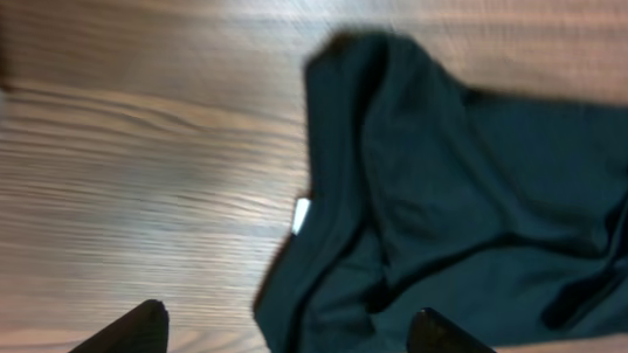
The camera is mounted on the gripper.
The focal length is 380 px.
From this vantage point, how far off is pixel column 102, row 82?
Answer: 18.0 centimeters
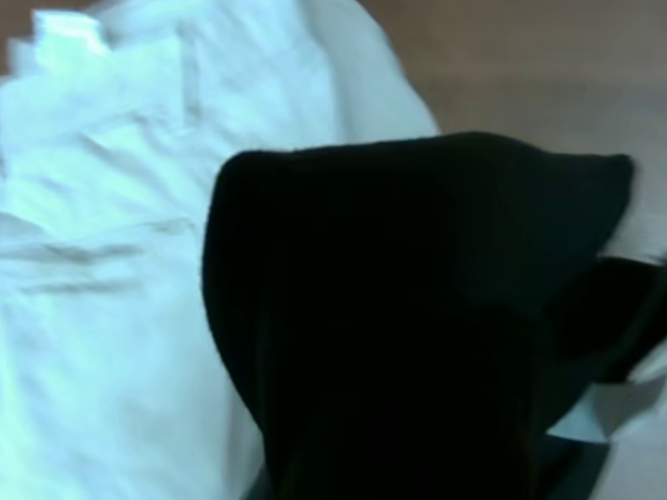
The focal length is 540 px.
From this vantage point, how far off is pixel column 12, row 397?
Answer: 26.1 centimeters
